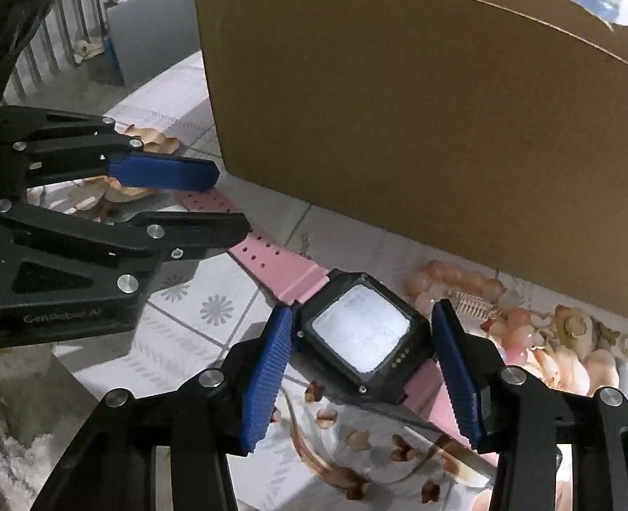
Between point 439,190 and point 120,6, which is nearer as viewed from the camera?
point 439,190

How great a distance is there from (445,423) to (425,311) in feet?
0.161

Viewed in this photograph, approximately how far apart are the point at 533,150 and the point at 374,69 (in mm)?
59

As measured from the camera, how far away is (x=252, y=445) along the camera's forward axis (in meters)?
0.068

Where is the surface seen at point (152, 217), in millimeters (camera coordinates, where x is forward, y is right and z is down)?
(118, -62, -13)

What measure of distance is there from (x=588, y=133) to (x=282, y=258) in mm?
128

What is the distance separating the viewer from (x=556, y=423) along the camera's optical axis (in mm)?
55

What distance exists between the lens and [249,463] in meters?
0.105

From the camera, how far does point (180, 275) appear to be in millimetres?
149

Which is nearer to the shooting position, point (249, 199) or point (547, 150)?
point (547, 150)

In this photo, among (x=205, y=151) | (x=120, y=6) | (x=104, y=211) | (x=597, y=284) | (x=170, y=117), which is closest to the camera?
(x=597, y=284)

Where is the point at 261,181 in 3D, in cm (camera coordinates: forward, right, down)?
(17.9, -2.9, -3.9)

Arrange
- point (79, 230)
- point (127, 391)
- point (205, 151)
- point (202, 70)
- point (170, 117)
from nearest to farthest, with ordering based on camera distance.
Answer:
point (127, 391)
point (79, 230)
point (205, 151)
point (170, 117)
point (202, 70)

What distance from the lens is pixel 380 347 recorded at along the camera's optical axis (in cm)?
11.4

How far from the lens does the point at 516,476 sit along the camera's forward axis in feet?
0.138

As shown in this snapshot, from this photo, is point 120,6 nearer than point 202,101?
No

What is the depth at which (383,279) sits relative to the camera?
0.147 m

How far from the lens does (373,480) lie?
0.099 metres

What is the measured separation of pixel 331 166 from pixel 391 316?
0.227 feet

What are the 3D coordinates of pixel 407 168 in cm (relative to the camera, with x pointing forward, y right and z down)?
(12.5, 3.6, -3.4)

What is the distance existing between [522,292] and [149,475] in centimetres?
16.0

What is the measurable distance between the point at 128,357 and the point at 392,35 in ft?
0.519

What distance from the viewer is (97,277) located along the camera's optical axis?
90 millimetres
